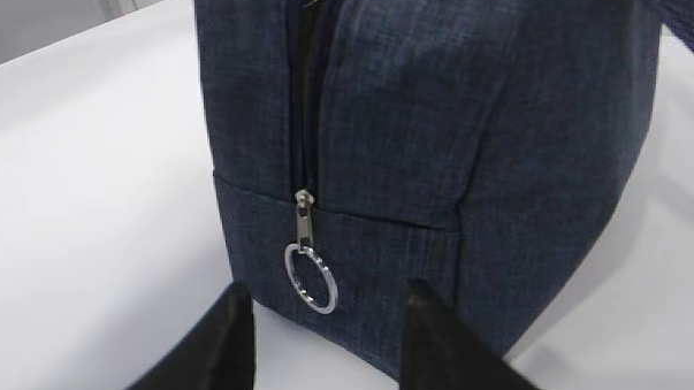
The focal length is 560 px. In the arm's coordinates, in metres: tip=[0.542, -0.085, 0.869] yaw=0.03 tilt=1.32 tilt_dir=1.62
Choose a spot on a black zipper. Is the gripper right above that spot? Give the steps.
Black zipper: pixel (300, 73)
Where the gripper would land: below the picture
Gap right in the picture ≈ -0.003 m
Gap up in the picture ≈ 0.086 m
Picture right, in the arm's axes = (cos(yaw), sin(yaw)) = (cos(0.03), sin(0.03)) = (1.000, 0.030)
Picture up, in the arm's axes = (-sin(yaw), cos(yaw)) = (-0.030, 1.000)
Move = gap right × picture right + gap up × picture up = -0.003 × (1.000, 0.030) + 0.086 × (-0.030, 1.000) = (-0.006, 0.086) m
Target = tip + move = (0.542, -0.085) + (-0.006, 0.086) = (0.536, 0.001) m
Length of the move = √((-0.006)² + 0.086²) = 0.086 m
Lined up (within 0.02 m)? 0.086 ≥ 0.02, so no
